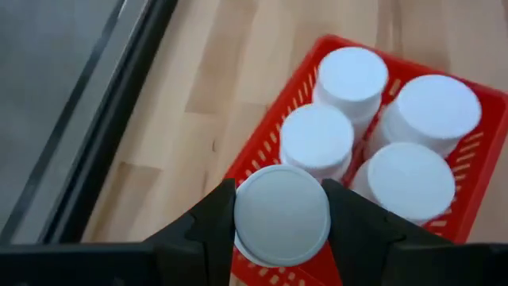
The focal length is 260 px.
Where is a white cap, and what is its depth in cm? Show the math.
Pixel: (281, 203)
Edges: (282, 165), (282, 265)
Span in the image = 265 − 165 = 100 px
Actual span ≈ 3.4 cm
Depth = focal length × actual span ÷ span in the image = 260 × 3.4 ÷ 100 = 8.8 cm
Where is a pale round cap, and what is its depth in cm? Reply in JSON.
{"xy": [409, 175], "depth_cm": 11.1}
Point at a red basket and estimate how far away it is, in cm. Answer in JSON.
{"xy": [471, 160], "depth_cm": 13.2}
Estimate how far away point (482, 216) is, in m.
0.17
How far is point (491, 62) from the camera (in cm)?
20.4
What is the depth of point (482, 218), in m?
0.16
